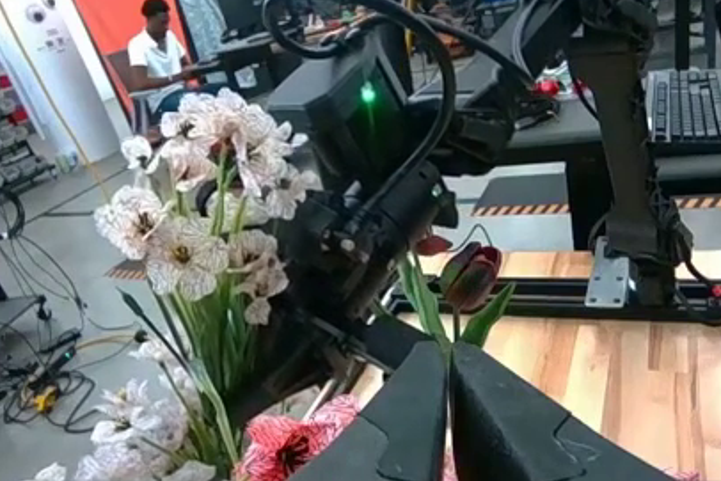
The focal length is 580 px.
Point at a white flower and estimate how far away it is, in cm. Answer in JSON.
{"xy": [185, 263], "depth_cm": 25.0}
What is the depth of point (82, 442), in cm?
222.0
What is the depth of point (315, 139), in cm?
31.7
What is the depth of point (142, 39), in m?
4.451
